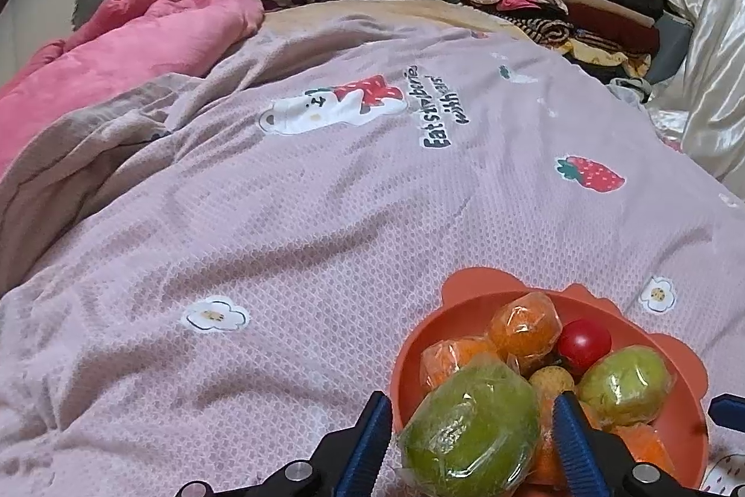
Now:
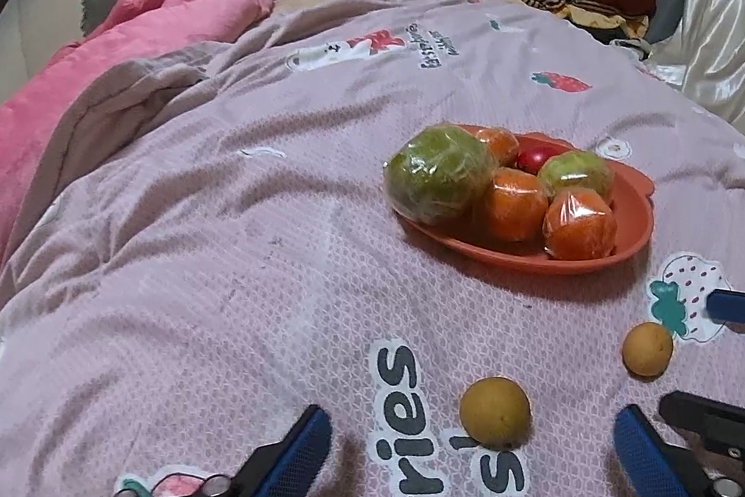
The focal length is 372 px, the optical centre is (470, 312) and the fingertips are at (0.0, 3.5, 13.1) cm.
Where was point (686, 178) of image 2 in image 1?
[730, 331]
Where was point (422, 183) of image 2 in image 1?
out of view
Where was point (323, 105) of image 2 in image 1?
[298, 223]
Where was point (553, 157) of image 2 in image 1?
[606, 358]
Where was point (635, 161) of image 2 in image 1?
[680, 317]
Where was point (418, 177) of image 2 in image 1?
[456, 490]
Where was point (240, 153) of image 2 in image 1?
[188, 321]
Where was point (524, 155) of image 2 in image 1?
[565, 339]
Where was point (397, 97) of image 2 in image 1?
[396, 213]
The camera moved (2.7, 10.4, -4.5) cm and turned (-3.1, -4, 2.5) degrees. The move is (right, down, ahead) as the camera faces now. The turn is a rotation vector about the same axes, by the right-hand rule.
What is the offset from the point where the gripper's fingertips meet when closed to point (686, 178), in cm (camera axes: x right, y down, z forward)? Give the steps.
Same point in image 1: (730, 331)
Lens distortion: too large to triangulate
Estimated depth: about 25.6 cm
Right of the camera: about 18.0 cm
Down from the camera: about -11.0 cm
From the fingertips = (right, down, depth) - fingertips = (18.0, -11.0, 25.6) - (0.0, 3.5, 13.1) = (18.0, -14.5, 12.5) cm
Between the fingers? no
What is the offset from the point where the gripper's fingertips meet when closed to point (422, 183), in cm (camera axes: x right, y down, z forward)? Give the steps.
Same point in image 1: out of view, so can't triangulate
Estimated depth: about 15.0 cm
Right of the camera: about -2.0 cm
Down from the camera: about -5.5 cm
From the fingertips = (right, down, depth) - fingertips = (-2.0, -5.5, 15.0) - (0.0, 3.5, 13.1) = (-2.0, -9.0, 1.9) cm
Between the fingers? no
